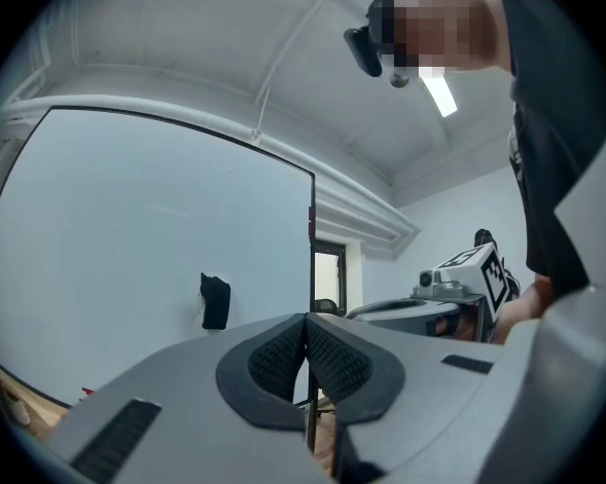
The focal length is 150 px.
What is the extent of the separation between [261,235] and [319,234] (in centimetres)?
151.0

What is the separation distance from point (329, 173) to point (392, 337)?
133.7 cm

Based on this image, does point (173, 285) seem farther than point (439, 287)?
Yes

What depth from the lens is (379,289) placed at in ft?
7.412

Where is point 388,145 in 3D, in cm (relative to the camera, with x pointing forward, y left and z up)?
(236.9, -156.5, 179.0)

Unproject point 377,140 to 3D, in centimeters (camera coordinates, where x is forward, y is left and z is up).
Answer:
(231.4, -131.2, 182.2)

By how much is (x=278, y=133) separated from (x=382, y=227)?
6.709 feet

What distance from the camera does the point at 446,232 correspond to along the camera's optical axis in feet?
6.318

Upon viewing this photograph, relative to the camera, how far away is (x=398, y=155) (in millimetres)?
2546

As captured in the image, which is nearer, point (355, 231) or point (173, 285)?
point (173, 285)

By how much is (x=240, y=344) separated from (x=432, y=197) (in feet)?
10.798

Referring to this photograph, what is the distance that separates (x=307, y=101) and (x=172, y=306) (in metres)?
2.674

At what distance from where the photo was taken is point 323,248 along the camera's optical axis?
6.861 feet

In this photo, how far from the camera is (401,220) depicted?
2040 mm

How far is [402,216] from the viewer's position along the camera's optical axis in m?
1.939

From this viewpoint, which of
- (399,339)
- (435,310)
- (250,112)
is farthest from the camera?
(250,112)

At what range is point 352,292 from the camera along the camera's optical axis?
1.928 meters

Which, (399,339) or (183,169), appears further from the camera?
(183,169)

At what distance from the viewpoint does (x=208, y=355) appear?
5.3 centimetres

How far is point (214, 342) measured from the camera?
2.48 inches

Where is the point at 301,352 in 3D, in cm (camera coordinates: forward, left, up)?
(9.6, 0.1, -7.9)

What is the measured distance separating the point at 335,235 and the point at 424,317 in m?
1.968

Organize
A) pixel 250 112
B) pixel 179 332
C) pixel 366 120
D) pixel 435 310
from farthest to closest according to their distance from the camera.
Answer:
pixel 366 120, pixel 250 112, pixel 179 332, pixel 435 310
